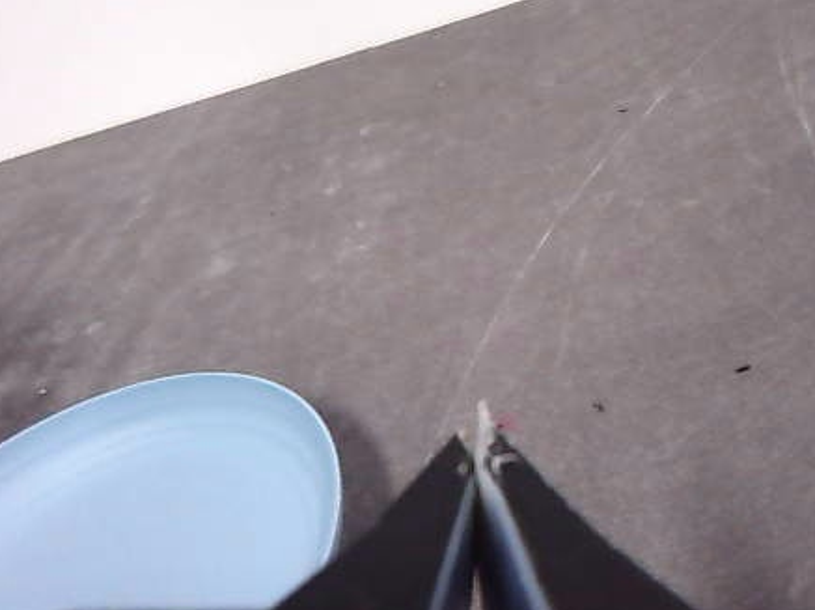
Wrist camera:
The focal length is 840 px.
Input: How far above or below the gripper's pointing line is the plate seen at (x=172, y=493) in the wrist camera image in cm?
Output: 11.7 cm down
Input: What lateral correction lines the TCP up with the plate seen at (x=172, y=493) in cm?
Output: 11.7 cm to the left
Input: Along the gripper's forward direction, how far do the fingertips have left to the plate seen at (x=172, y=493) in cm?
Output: 15.8 cm
